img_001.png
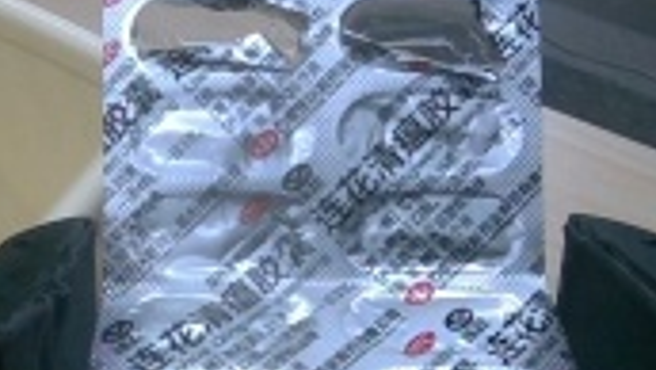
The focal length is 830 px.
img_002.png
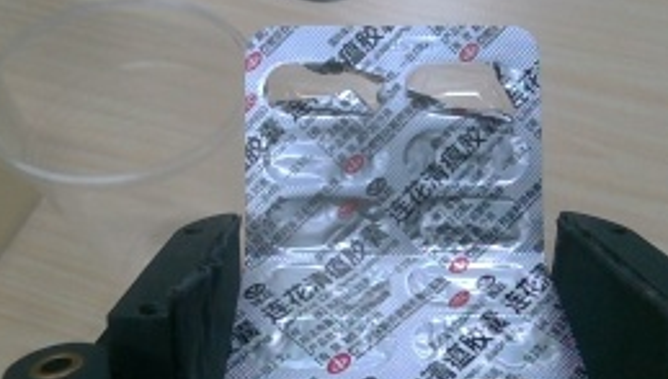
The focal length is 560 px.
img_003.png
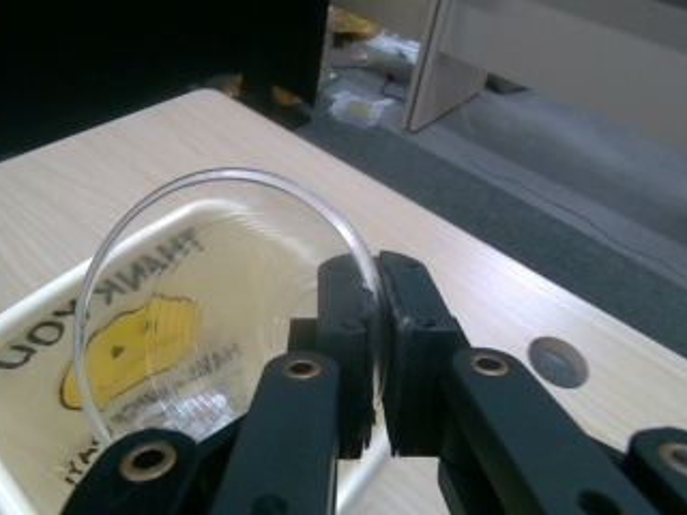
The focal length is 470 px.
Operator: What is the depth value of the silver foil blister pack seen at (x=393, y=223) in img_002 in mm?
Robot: I'd estimate 87mm.
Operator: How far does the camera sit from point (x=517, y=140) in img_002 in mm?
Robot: That's 88mm.
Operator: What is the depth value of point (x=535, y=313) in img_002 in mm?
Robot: Close to 81mm.
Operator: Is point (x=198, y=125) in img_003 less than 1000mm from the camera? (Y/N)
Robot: Y
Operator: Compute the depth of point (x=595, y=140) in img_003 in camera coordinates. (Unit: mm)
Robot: Roughly 1962mm from the viewpoint.
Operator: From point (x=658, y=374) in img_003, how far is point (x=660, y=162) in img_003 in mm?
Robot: It's about 1875mm.
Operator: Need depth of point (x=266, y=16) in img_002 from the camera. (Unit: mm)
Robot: Around 321mm.
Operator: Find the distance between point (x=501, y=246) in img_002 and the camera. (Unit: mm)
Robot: Close to 86mm.
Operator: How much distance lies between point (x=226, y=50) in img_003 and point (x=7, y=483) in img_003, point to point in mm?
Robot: Roughly 1501mm.
